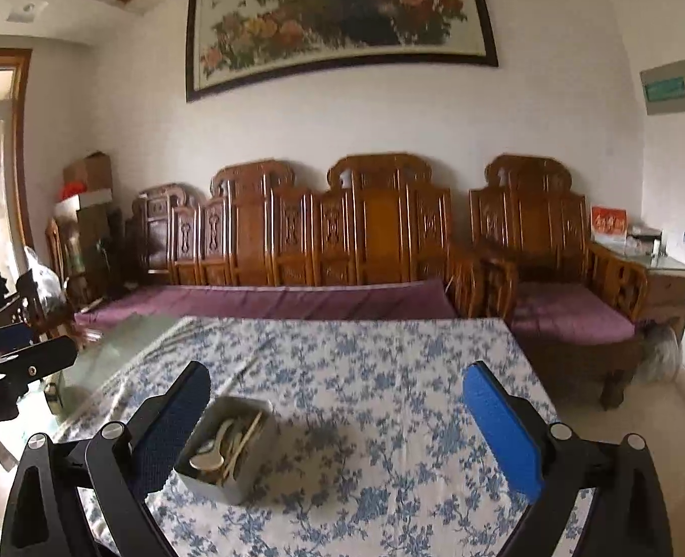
the spot at pixel <173, 91> → the spot at pixel <152, 308> length (meters) = 1.39
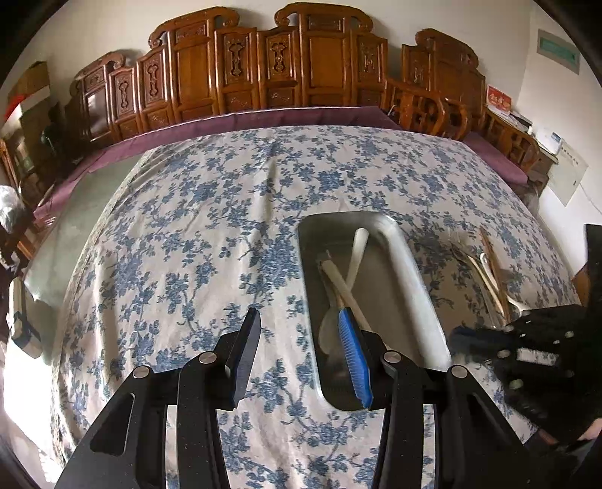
the spot at pixel <225, 143> → the spot at pixel <437, 340> length (meters) = 0.59
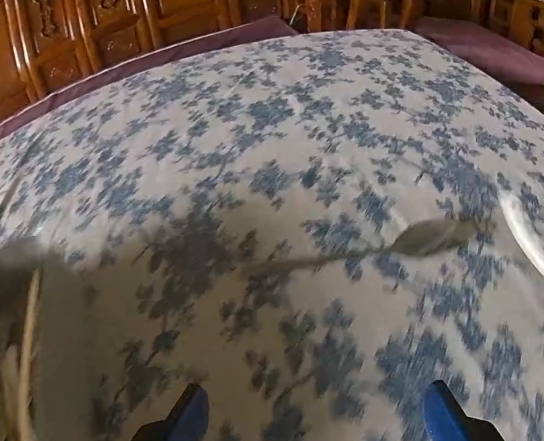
the spot at pixel <493, 396> → the spot at pixel <438, 230> length (meters) = 0.13
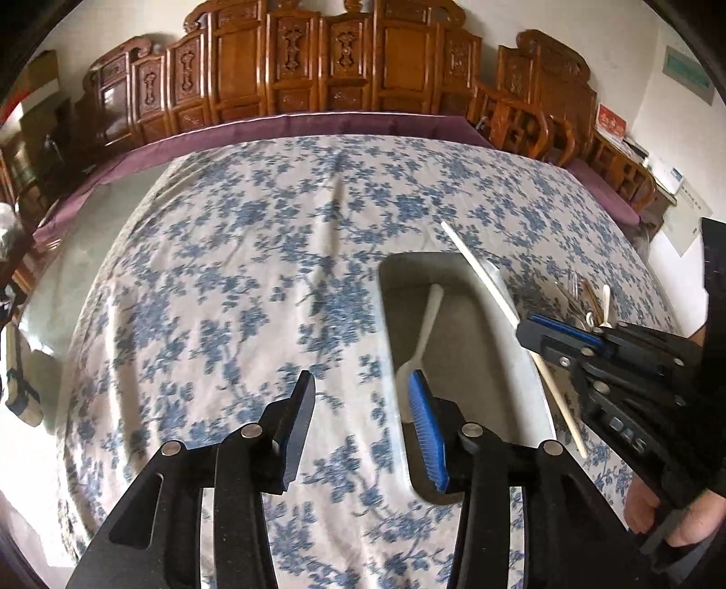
the spot at pixel <157, 352> → the spot at pixel <158, 167> length (meters) = 0.52
